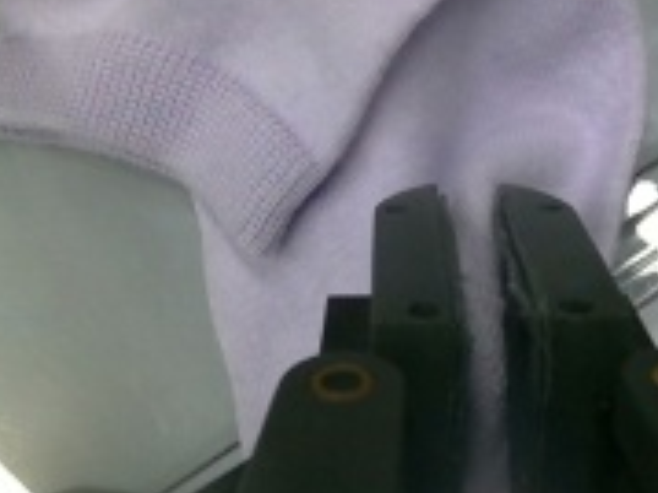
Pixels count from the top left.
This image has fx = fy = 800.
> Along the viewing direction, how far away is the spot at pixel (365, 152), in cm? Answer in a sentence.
The camera is 9.8 cm from the spot at pixel (365, 152).
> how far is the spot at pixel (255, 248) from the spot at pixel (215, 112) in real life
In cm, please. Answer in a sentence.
The distance is about 1.9 cm.
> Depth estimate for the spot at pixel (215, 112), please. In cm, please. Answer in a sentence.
That's 10.6 cm.
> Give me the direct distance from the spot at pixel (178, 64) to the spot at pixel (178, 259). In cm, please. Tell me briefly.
Straight line: 3.7 cm.
